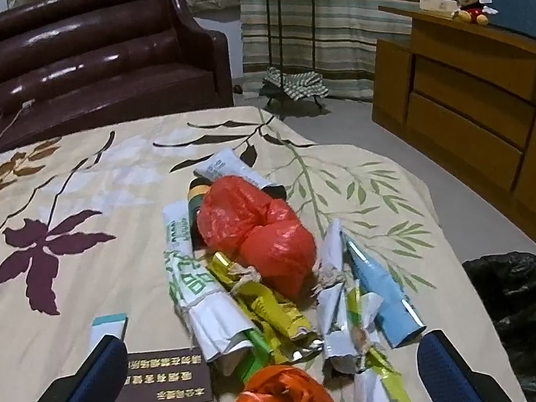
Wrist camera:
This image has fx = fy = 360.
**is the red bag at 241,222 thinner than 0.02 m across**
no

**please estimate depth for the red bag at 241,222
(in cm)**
22.8 cm

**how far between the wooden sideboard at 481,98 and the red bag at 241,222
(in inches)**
53.1 in

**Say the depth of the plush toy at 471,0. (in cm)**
111.8 cm

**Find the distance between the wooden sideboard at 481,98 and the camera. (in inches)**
44.9 in

